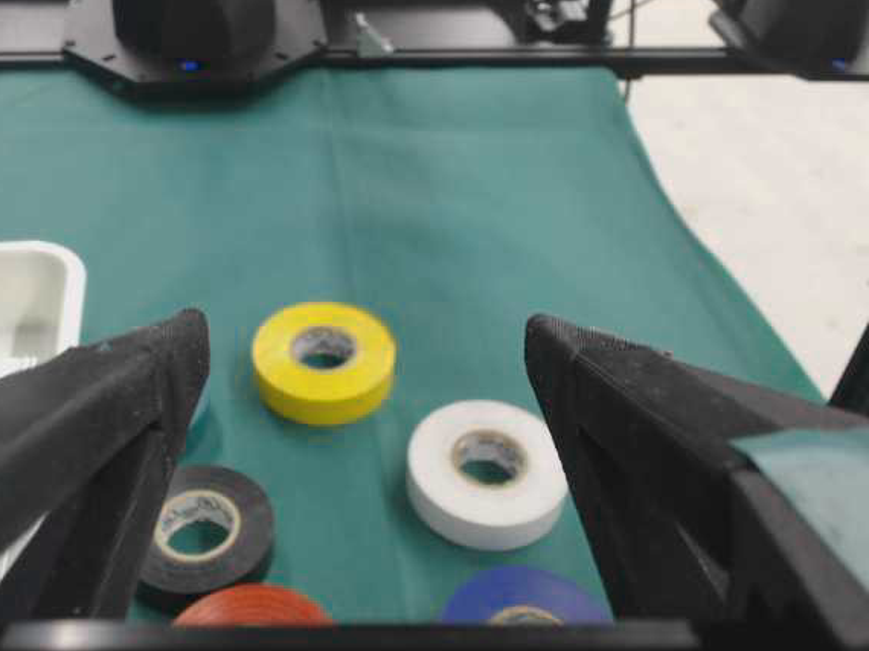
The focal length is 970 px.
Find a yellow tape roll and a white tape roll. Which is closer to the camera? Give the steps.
Yellow tape roll: at (322, 354), depth ≈ 52.8 cm
White tape roll: at (488, 516), depth ≈ 43.0 cm
Depths: 43.0 < 52.8
Closer to the camera: white tape roll
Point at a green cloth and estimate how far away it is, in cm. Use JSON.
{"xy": [461, 202], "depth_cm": 65.2}
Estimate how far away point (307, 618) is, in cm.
38.7
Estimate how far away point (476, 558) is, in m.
0.436
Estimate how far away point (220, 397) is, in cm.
50.1
